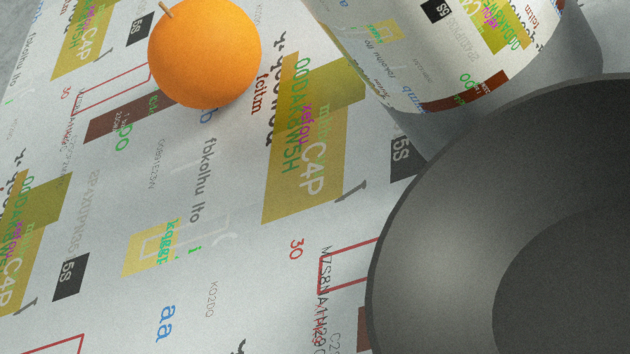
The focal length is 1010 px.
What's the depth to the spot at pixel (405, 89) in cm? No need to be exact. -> 38
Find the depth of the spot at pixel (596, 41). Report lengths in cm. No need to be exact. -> 41
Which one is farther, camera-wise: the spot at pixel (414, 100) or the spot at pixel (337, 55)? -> spot at pixel (337, 55)
